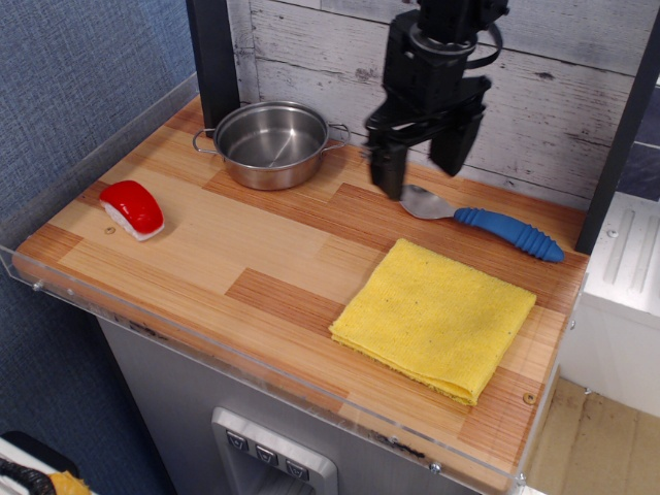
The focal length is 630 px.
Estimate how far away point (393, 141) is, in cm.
39.4
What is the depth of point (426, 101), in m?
0.386
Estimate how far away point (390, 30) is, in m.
0.388
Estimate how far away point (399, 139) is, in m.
0.396
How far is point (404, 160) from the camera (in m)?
0.403
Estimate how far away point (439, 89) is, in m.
0.382
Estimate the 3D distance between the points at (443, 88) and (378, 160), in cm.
6.1
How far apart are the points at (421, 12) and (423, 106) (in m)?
0.056
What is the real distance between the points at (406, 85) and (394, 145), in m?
0.040
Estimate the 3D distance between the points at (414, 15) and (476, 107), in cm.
7.7
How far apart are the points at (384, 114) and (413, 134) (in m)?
0.029
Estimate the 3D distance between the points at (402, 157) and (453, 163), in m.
0.066
